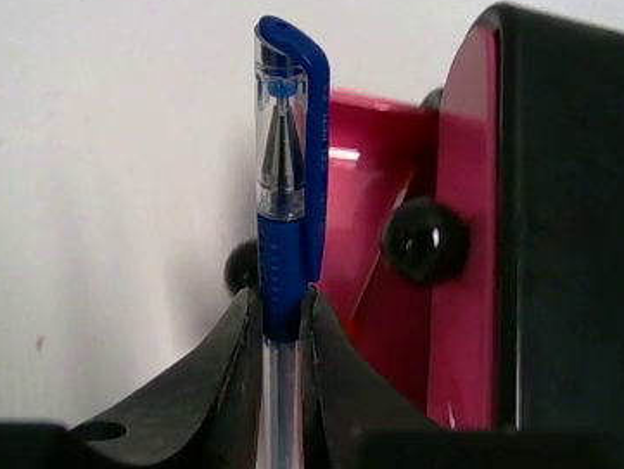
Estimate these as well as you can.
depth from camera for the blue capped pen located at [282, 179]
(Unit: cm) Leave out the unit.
12.1
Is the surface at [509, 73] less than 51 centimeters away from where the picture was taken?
Yes
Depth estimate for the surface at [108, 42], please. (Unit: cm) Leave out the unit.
40.8
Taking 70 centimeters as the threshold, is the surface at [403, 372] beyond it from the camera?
No
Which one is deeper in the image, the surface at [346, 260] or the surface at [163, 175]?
surface at [163, 175]
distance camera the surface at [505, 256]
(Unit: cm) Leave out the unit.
20.3
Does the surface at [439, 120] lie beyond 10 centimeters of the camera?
Yes
